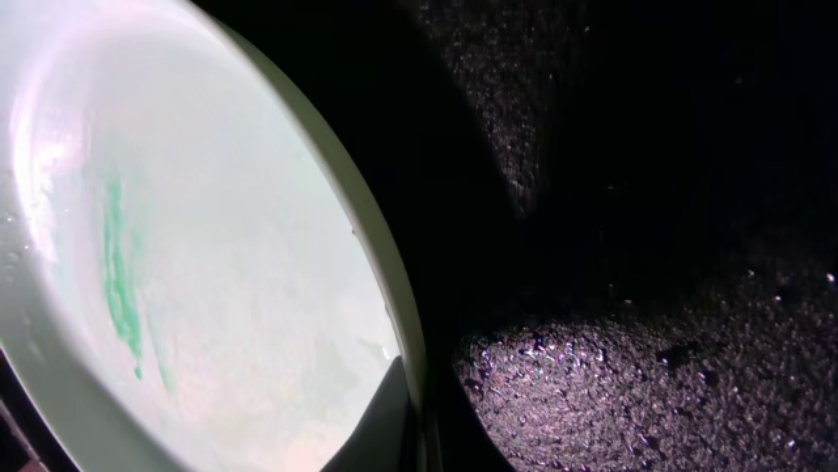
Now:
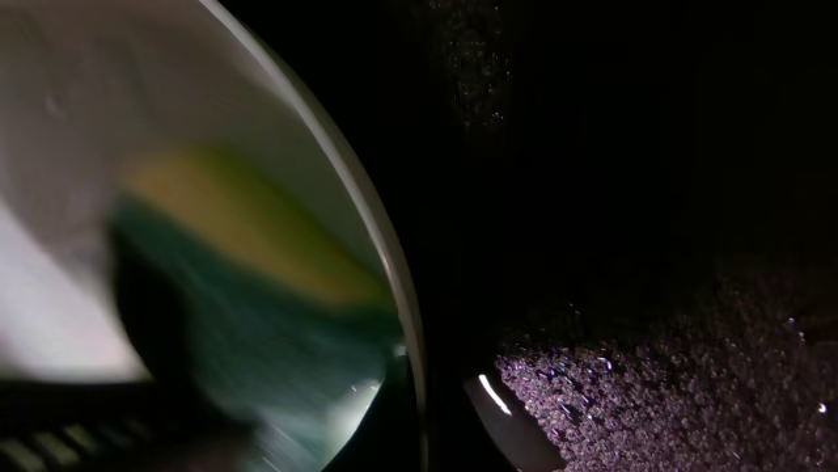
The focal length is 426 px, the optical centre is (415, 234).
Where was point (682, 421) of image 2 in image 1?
on the gripper
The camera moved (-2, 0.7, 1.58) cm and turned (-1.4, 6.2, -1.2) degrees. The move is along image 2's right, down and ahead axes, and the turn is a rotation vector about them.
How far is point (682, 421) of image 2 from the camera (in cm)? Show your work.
Same point in image 1: it moves with the camera, so can't triangulate
Estimated depth ≈ 7.7 cm
